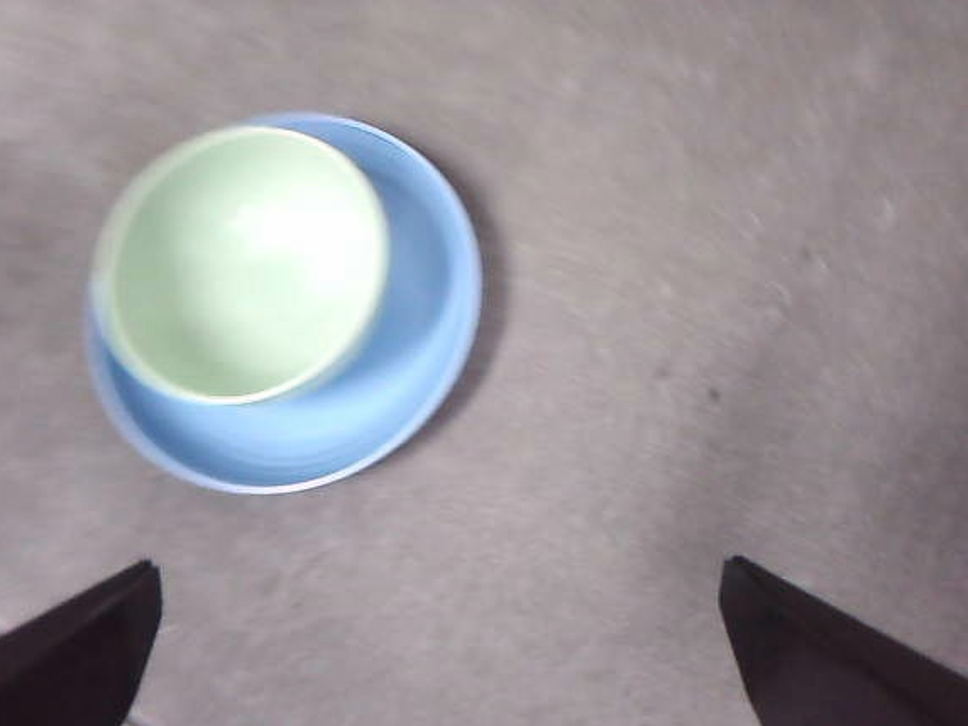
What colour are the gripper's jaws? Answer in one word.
Black
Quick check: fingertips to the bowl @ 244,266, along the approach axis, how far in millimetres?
Roughly 289mm
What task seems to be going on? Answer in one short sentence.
The gripper seems to be stacking or unstacking dishes.
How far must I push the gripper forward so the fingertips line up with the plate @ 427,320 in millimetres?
Roughly 261mm
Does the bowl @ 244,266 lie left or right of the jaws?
Left
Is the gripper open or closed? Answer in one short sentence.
The gripper is open, with its two jaws far apart.
